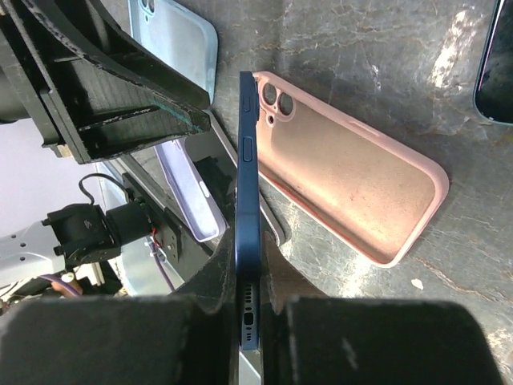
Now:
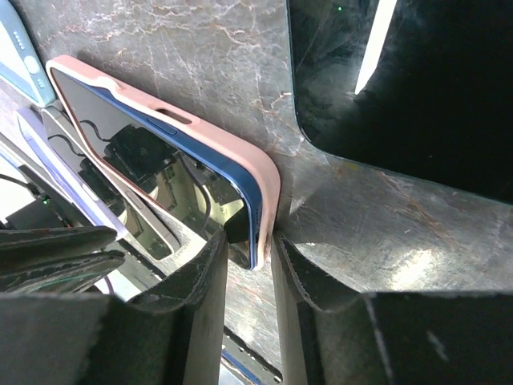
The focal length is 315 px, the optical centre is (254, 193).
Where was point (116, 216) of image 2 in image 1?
[222, 212]
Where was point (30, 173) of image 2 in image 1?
[131, 179]
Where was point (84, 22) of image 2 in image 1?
[282, 41]
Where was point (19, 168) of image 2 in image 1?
[123, 175]
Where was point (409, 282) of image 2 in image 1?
out of view
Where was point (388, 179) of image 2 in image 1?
out of view
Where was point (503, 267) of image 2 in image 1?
out of view
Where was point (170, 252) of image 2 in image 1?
[274, 245]
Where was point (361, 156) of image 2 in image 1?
out of view
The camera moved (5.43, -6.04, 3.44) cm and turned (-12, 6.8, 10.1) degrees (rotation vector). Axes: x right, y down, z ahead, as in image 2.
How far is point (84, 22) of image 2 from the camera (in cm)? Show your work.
In image 1: (282, 41)
Lens distortion: small
With the camera's turn undone = (282, 41) rotated by (12, -6.8, -10.1) degrees = (209, -51)
Parallax in x = 209 − 84 = 125 px
Pixels from centre = 209 − 254 = -45 px
Depth = (focal length × move right − pixels from centre × move ahead) / parallax = (315 × 5.43 − (-45) × 3.44) / 125 = (1710.45 − (-154.8)) / 125 = 1865.25 / 125 = 14.9 cm
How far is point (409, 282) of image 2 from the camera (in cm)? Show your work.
In image 1: out of view, so can't triangulate
Depth ≈ 11.4 cm
